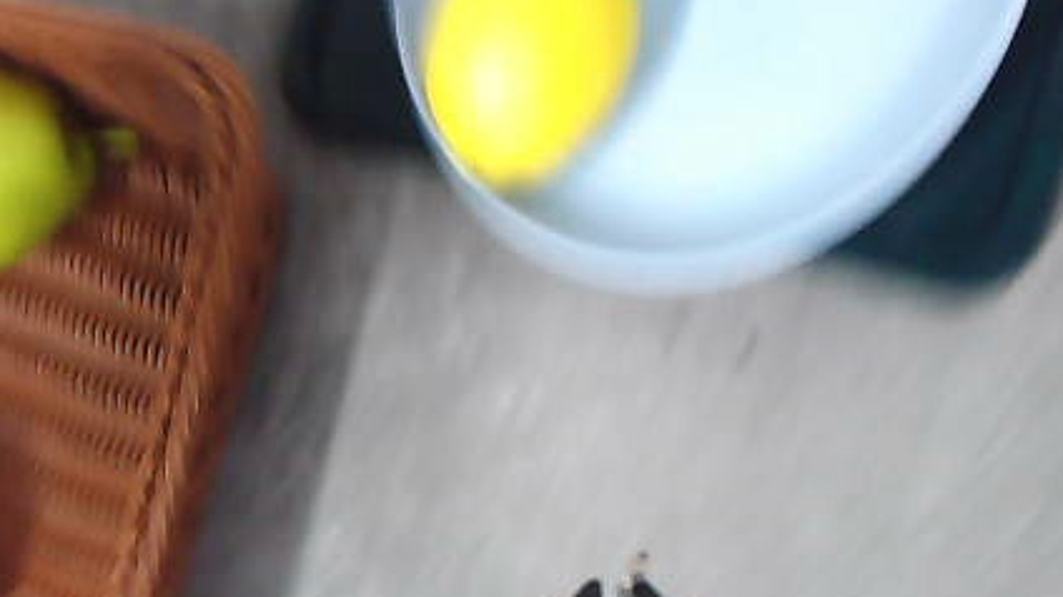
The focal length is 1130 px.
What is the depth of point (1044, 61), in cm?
31.3
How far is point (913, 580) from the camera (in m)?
0.336
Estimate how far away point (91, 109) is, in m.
0.411
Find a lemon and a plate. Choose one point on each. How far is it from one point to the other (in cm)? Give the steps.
Lemon: pixel (527, 38), depth: about 31.3 cm
Plate: pixel (848, 18), depth: about 32.5 cm
Offset across the image: about 9.2 cm
Depth offset = 32.5 - 31.3 = 1.2 cm
Distance = sqrt(offset across the image^2 + depth offset^2) = sqrt(9.2^2 + 1.2^2) = 9.3 cm
